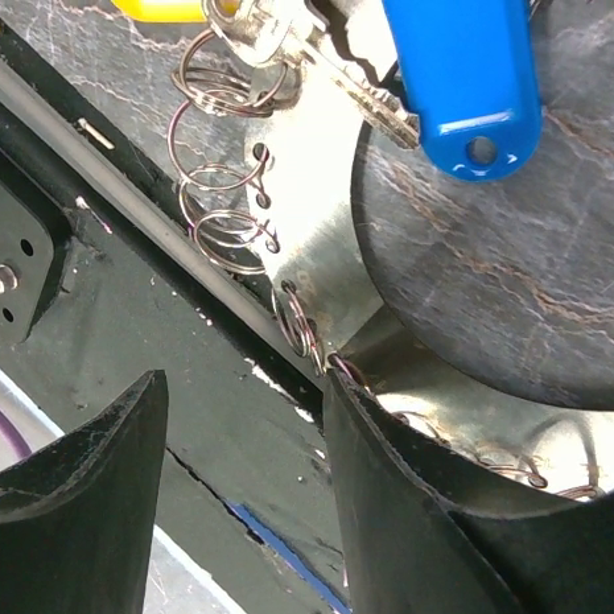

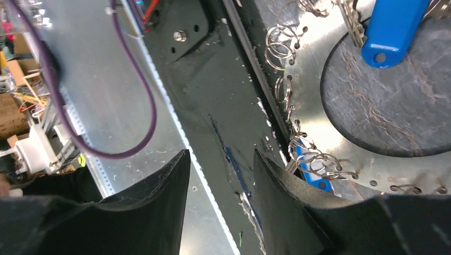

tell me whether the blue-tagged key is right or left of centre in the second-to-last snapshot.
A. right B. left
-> A
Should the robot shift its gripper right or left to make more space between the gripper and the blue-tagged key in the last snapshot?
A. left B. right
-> A
